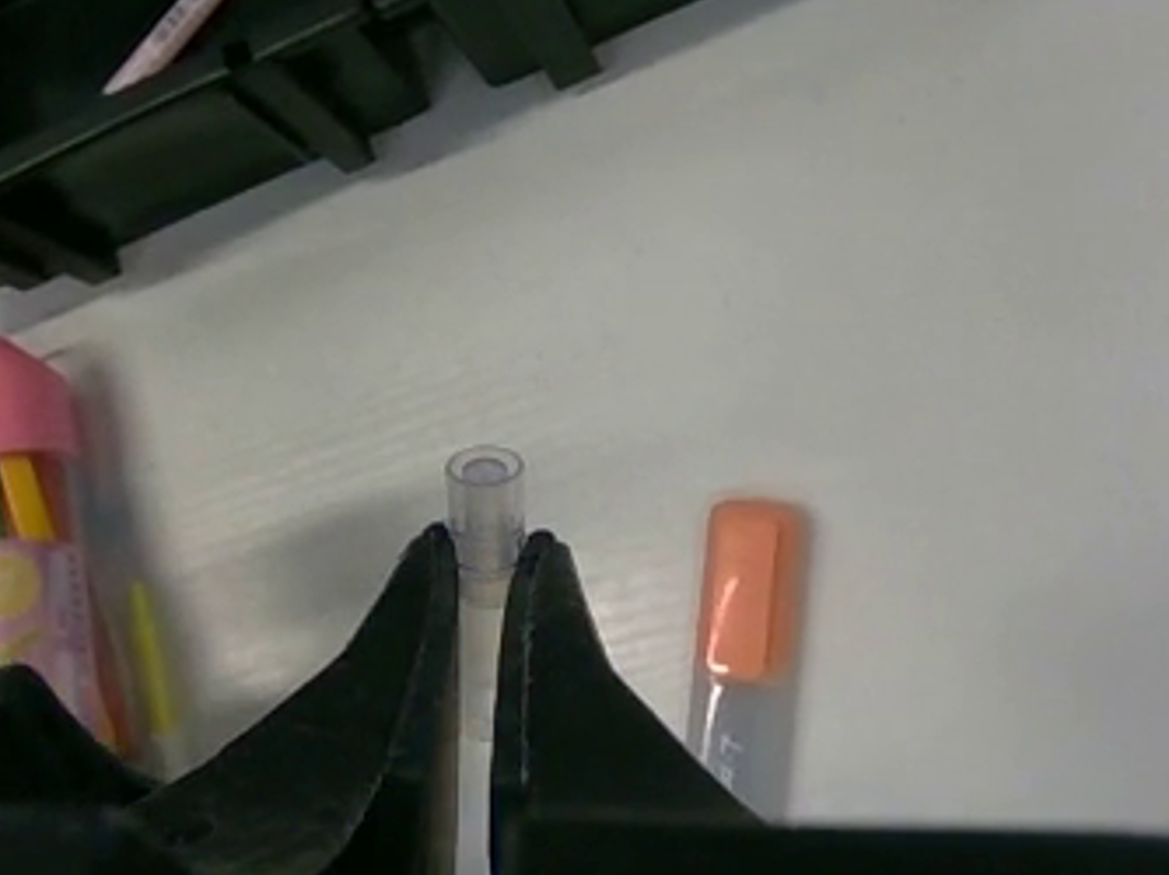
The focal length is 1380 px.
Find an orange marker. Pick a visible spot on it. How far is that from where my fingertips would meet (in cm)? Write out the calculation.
Where the fingertips would meet: at (491, 573), depth ≈ 14.9 cm
Orange marker: at (761, 537), depth ≈ 34.7 cm
Ahead = object depth - fingertip depth = 34.7 - 14.9 = 19.8 cm
Right of the fingertips ≈ 6.0 cm
Down from the fingertips ≈ 1.6 cm
Total distance = sqrt(ahead^2 + right^2 + down^2) = sqrt(19.8^2 + 6.0^2 + 1.6^2) = 20.8 cm
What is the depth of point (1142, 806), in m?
0.33
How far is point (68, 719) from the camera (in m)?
0.27
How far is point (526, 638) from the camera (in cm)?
11.1
